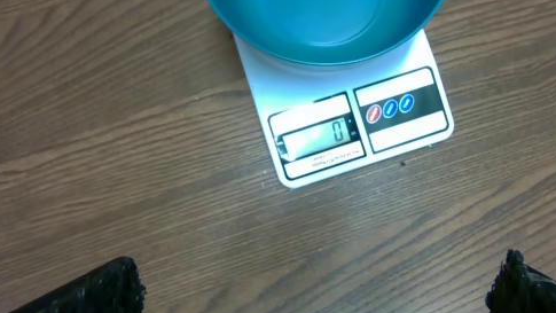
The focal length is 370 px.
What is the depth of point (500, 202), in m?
0.317
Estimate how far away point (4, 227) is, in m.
0.308
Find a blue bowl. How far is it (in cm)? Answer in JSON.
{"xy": [327, 1], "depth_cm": 29.6}
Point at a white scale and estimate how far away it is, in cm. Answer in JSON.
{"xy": [352, 114], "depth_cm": 30.3}
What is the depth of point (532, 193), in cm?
31.8
